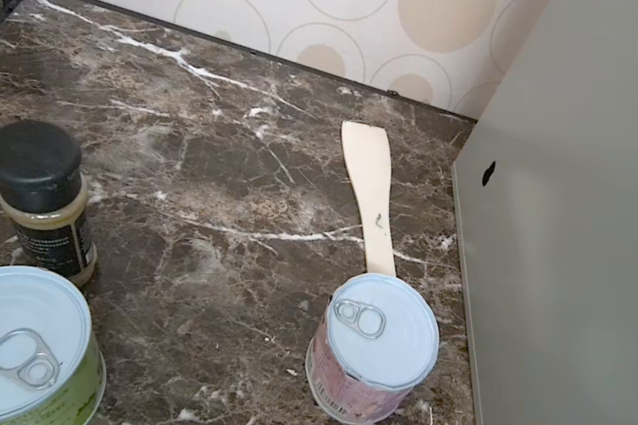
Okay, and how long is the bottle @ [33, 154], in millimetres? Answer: I'd put the bottle @ [33, 154] at 104 mm.
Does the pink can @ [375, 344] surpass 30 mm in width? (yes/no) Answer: Yes.
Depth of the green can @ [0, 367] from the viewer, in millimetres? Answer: Roughly 222 mm.
